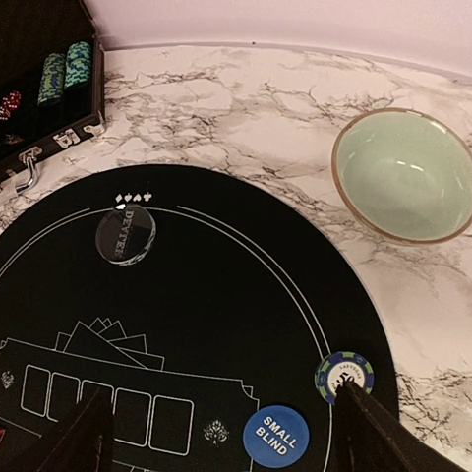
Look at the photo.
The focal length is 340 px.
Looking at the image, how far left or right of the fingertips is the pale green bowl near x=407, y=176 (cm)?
right by 15.6 cm

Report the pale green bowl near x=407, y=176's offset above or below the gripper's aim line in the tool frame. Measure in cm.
up by 2.0 cm

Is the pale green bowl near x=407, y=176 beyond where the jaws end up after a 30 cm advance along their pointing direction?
no

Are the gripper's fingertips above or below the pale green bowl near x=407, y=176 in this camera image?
below

